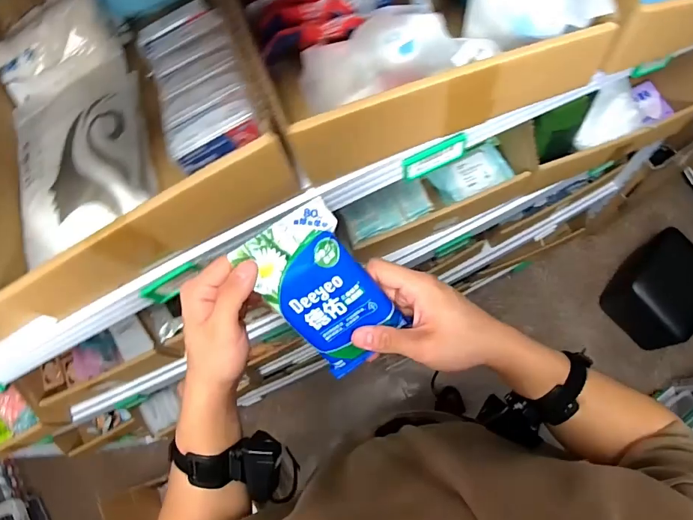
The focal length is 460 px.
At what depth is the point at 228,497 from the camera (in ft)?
1.274

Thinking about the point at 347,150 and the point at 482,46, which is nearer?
the point at 482,46

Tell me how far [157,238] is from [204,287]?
0.073 meters

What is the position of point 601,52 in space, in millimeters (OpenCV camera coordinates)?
(236, -194, 354)

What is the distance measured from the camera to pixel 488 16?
1.134 feet

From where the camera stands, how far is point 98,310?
0.422 m

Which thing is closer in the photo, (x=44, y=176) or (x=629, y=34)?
(x=629, y=34)

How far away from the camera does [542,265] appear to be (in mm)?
1595

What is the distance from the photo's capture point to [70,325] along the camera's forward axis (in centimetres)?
42.5

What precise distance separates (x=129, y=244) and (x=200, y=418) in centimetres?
15.7

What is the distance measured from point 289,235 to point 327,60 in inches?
6.08

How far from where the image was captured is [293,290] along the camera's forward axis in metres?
0.345

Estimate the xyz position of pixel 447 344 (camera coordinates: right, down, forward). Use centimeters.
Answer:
(7.9, 6.7, 35.7)

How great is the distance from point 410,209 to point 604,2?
45.9cm

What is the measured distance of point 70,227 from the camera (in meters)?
0.377

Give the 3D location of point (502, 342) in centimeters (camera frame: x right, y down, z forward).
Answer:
(12.7, 7.0, 36.1)

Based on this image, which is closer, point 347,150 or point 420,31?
point 420,31

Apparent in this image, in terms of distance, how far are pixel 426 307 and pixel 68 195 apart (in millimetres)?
350

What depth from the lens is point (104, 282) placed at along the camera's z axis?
397mm

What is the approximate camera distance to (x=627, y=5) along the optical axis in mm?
307

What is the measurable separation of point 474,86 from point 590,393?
29.0 cm
